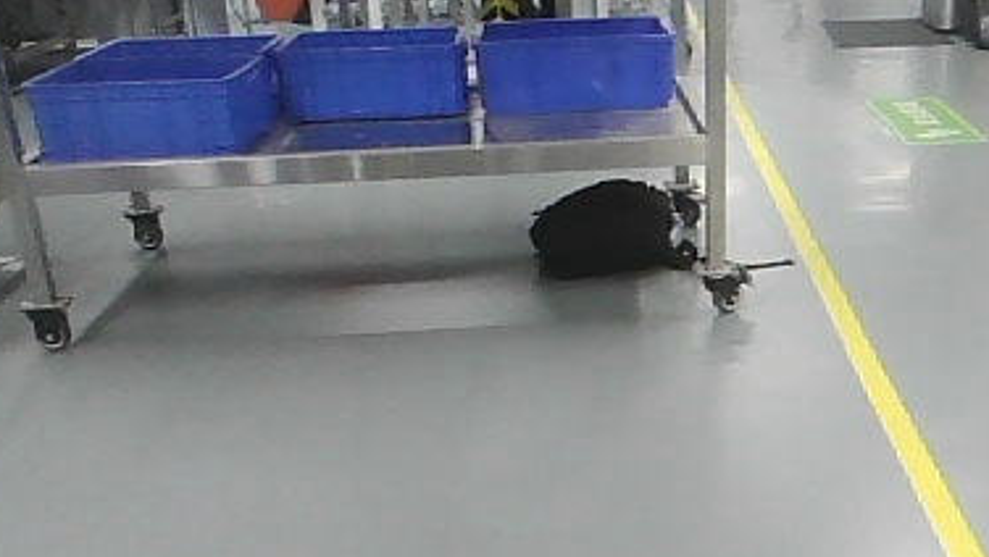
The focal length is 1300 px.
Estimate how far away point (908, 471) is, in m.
2.06
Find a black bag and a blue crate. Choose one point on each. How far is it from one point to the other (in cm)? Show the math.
Black bag: at (608, 229), depth ~ 293.0 cm
Blue crate: at (543, 66), depth ~ 284.2 cm
Difference in the image plane ~ 37.2 cm
Depth difference = 293.0 - 284.2 = 8.8 cm
Distance = sqrt(difference in the image plane**2 + depth difference**2) = sqrt(37.2**2 + 8.8**2) = 38.2 cm
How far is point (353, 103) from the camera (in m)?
2.87
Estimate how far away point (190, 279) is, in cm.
304.2
